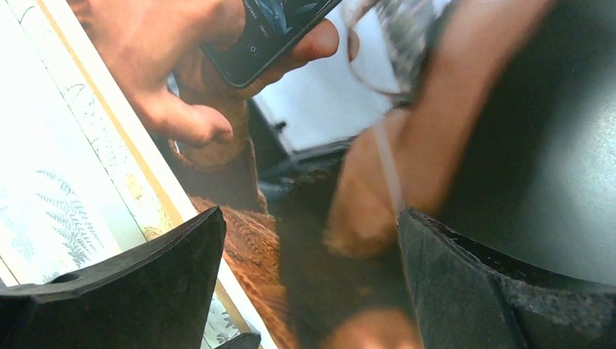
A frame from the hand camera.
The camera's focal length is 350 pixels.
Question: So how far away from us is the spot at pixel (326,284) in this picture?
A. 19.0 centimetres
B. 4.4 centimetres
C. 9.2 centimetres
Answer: A

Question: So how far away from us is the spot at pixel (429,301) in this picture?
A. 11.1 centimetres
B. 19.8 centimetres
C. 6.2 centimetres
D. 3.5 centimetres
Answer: A

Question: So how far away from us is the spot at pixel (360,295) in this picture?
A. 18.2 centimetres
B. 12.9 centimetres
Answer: A

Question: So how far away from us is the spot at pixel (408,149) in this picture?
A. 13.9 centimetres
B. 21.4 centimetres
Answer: A

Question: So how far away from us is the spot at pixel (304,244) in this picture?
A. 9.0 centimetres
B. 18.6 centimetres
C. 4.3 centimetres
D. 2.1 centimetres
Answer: B

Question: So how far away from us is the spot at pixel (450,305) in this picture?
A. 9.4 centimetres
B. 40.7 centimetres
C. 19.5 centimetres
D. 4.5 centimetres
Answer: A

